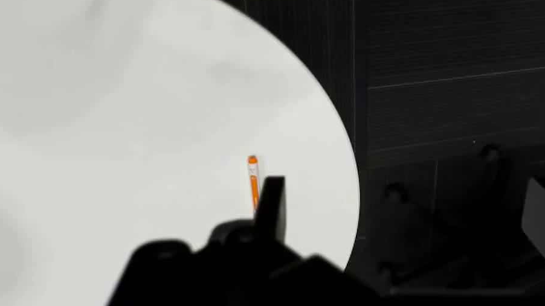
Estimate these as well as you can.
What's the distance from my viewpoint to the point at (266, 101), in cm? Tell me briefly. The camera sees the point at (266, 101) at a depth of 48.0 cm.
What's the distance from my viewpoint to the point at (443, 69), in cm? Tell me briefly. The camera sees the point at (443, 69) at a depth of 127.8 cm.
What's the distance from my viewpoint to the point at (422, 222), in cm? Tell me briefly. The camera sees the point at (422, 222) at a depth of 155.3 cm.
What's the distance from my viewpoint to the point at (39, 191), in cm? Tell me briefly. The camera sees the point at (39, 191) at a depth of 49.6 cm.
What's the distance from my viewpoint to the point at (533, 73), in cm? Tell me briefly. The camera sees the point at (533, 73) at a depth of 132.2 cm.
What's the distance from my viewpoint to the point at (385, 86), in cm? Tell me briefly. The camera sees the point at (385, 86) at a depth of 128.0 cm.
